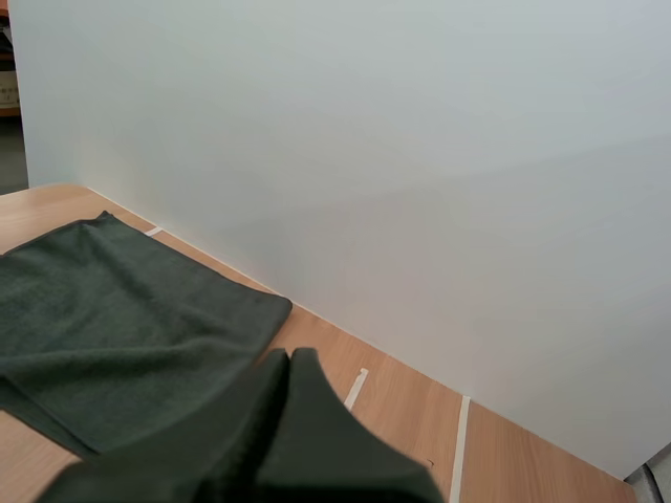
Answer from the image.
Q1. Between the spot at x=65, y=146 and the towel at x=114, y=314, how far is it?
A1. around 41.1cm

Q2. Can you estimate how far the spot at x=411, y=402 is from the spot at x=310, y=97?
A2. around 46.0cm

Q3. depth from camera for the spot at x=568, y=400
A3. around 59.1cm

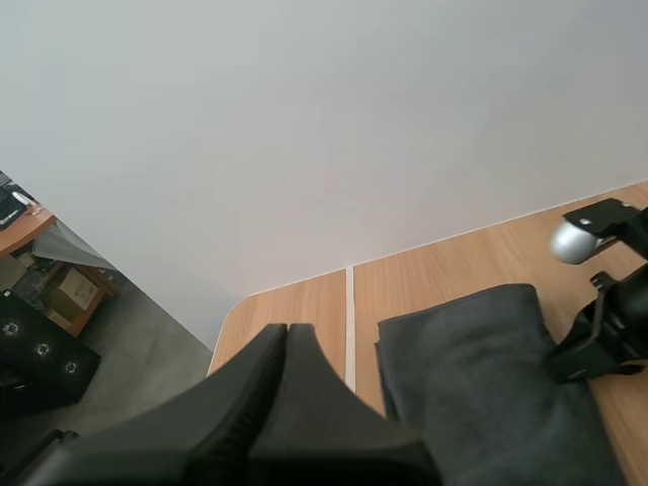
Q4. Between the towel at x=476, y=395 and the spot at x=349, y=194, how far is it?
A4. around 27.3cm

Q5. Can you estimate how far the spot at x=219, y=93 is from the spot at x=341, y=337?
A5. around 32.2cm

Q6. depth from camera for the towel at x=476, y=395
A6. around 36.5cm

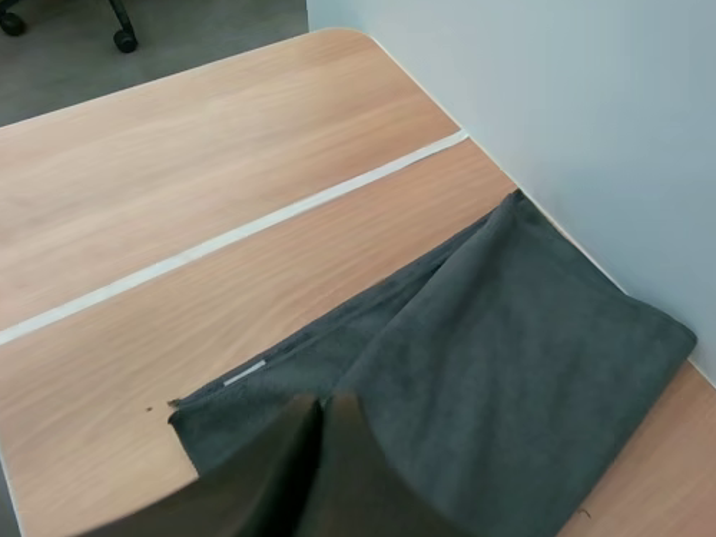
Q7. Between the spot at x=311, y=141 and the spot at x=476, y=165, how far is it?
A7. around 15.9cm

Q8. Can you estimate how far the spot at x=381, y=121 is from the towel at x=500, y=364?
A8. around 27.5cm

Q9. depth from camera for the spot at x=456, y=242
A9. around 47.4cm

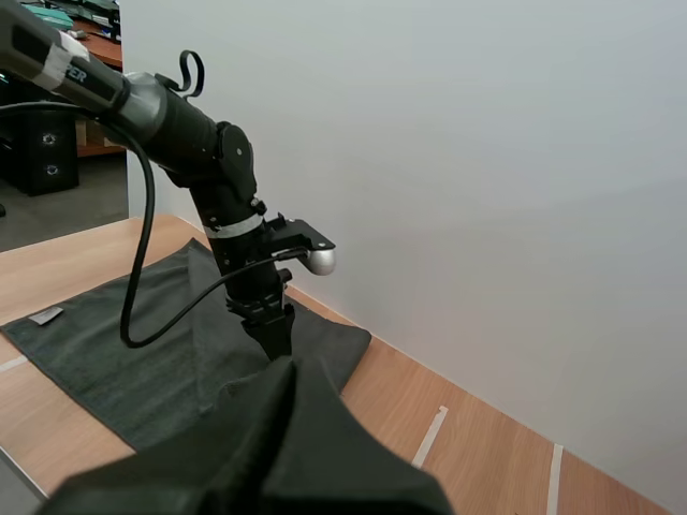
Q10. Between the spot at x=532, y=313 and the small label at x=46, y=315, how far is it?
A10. around 64.3cm

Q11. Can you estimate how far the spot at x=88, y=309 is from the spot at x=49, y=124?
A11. around 177.4cm

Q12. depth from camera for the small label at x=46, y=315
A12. around 54.0cm

